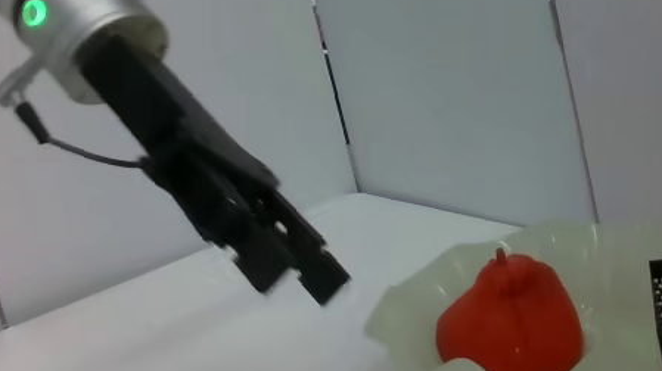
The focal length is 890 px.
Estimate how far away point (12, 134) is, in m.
0.887
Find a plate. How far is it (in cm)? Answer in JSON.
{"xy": [397, 314], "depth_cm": 56.6}
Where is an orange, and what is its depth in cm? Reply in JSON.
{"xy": [512, 320], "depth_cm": 53.2}
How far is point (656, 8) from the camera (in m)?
0.612
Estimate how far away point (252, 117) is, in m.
1.004
